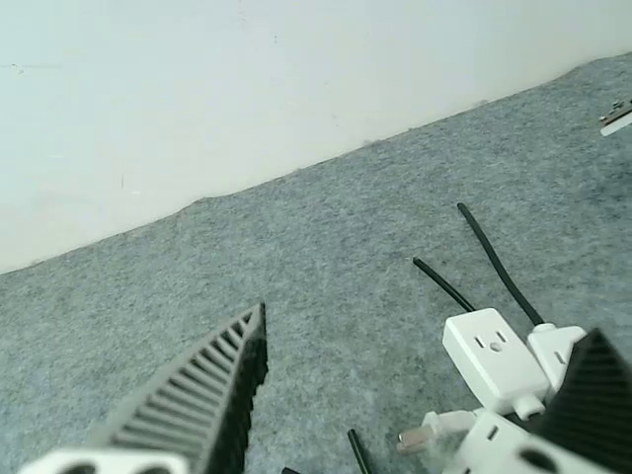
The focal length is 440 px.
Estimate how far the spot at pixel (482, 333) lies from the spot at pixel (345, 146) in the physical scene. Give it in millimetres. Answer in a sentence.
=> It's about 284 mm.
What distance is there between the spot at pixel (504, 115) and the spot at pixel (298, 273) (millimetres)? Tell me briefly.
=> Somewhere around 247 mm.
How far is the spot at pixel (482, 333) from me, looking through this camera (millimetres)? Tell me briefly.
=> Depth: 220 mm.
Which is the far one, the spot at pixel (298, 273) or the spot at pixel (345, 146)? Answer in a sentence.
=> It's the spot at pixel (345, 146).
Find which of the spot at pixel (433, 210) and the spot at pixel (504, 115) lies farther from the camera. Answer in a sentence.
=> It would be the spot at pixel (504, 115).
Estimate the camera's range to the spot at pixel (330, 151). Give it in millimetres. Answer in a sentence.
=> That's 461 mm.
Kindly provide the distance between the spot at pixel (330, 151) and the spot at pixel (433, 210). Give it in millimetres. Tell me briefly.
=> roughly 158 mm
